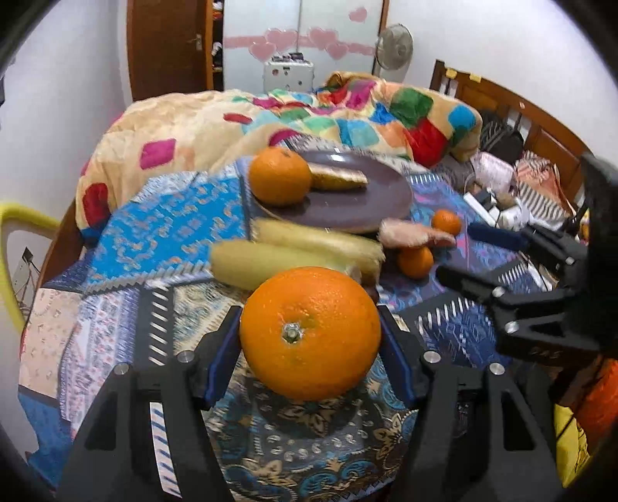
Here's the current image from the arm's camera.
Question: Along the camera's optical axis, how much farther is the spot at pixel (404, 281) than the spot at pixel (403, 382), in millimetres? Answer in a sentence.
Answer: The camera's distance to the spot at pixel (404, 281) is greater than its distance to the spot at pixel (403, 382) by 129 millimetres.

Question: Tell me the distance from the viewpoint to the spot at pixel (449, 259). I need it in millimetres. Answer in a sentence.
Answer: From the look of it, the spot at pixel (449, 259) is 224 millimetres from the camera.

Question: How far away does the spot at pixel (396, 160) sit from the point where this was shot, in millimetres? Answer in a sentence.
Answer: The camera sees the spot at pixel (396, 160) at a depth of 356 millimetres.

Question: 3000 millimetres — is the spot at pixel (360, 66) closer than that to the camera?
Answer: Yes.

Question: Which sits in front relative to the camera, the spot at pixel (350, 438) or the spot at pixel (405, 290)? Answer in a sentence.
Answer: Checking the spot at pixel (350, 438) against the spot at pixel (405, 290), the one with less depth is the spot at pixel (350, 438).

